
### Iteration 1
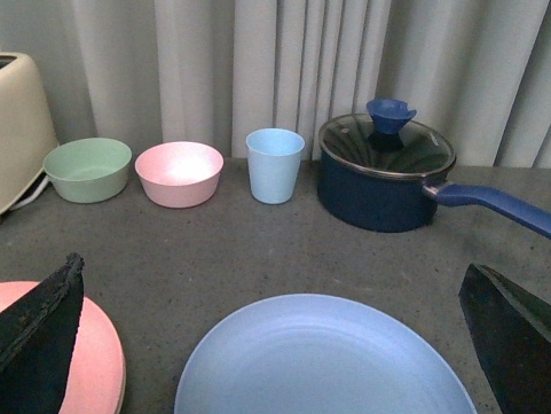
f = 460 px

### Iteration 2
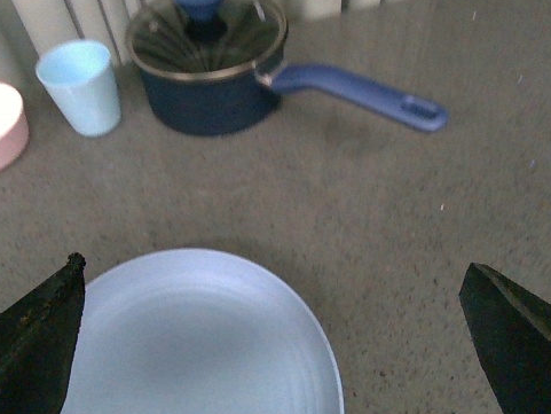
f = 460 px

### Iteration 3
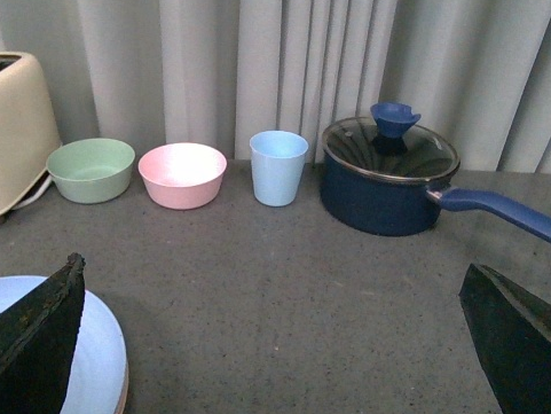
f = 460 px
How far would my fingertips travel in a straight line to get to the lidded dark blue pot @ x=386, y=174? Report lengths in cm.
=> ~44.2cm
